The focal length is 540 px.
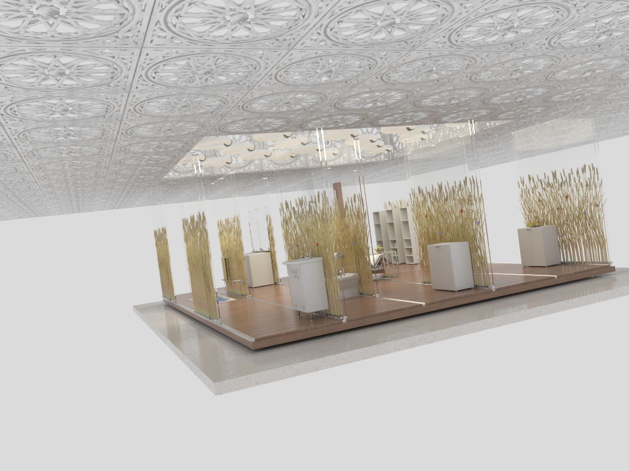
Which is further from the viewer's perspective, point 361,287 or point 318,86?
point 361,287

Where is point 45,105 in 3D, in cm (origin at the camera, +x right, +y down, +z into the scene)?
(-266, -129, 540)

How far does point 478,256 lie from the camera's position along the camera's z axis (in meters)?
8.26

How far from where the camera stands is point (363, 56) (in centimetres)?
515

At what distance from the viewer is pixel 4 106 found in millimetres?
5240

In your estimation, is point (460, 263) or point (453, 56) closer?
point (453, 56)

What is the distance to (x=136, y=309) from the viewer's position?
43.7 feet

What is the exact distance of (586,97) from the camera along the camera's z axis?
8.93 metres

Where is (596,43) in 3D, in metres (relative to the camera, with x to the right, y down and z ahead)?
(2.99, -2.04, 5.78)

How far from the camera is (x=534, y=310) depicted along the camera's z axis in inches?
280

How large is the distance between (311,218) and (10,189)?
693cm

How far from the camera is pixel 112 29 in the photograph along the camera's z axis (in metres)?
3.77

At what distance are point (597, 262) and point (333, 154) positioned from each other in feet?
15.9

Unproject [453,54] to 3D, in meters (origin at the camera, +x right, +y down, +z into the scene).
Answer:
(1.39, -1.82, 5.46)

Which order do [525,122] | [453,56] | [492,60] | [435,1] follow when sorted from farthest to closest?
1. [525,122]
2. [492,60]
3. [453,56]
4. [435,1]

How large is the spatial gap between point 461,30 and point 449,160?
3971 mm

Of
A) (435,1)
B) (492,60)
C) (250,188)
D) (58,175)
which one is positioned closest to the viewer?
(435,1)

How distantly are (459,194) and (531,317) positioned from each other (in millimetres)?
2267

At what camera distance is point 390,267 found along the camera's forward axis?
1393 cm

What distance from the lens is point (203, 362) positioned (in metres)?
6.43

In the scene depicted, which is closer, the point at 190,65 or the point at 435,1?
the point at 435,1

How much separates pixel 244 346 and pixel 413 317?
2340 mm

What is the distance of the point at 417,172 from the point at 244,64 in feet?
16.8
